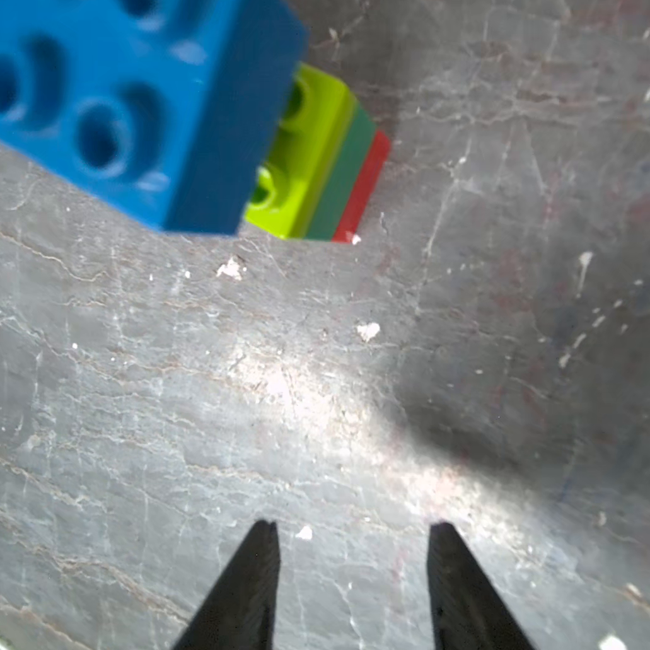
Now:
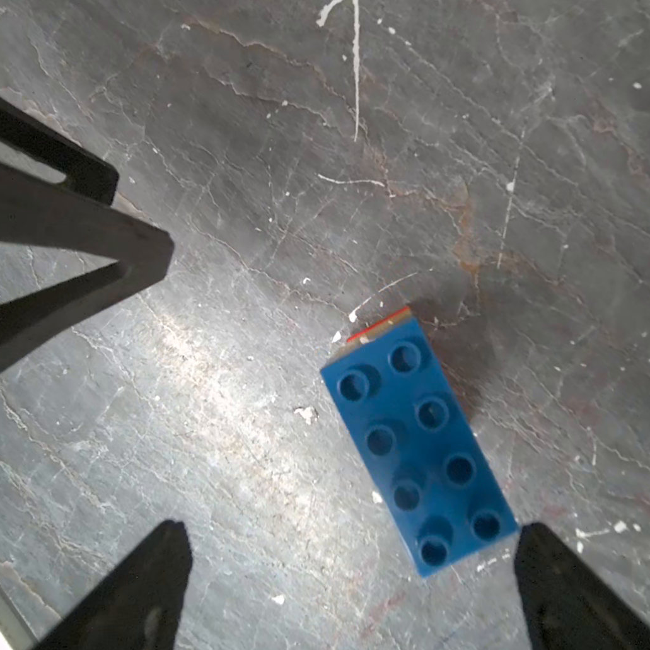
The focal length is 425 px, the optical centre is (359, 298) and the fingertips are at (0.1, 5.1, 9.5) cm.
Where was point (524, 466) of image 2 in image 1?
[563, 162]
